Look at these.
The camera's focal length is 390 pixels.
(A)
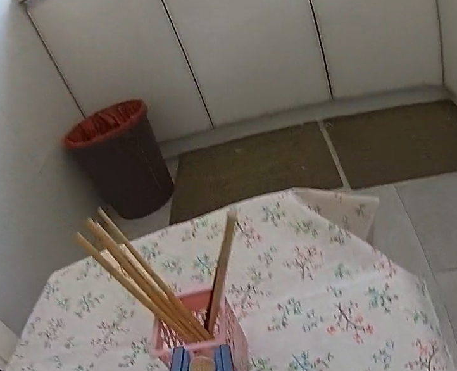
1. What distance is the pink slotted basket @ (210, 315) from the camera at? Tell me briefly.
That's 384 mm.
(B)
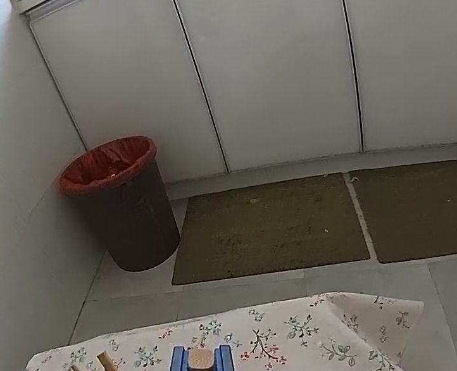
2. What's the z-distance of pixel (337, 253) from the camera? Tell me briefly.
Maybe 909 mm.
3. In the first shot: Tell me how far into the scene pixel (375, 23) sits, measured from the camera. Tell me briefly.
1067 mm from the camera.
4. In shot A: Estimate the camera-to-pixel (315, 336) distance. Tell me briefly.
Its depth is about 418 mm.
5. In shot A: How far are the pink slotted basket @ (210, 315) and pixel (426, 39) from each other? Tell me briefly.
Estimated: 1137 mm.
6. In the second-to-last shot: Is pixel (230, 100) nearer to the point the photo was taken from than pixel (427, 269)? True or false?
false
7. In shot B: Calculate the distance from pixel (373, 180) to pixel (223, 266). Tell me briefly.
roughly 523 mm
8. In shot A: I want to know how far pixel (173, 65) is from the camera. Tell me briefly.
Roughly 1171 mm.
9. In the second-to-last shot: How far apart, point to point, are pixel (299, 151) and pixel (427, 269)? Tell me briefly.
Estimated: 576 mm.
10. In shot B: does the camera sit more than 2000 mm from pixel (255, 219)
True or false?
false
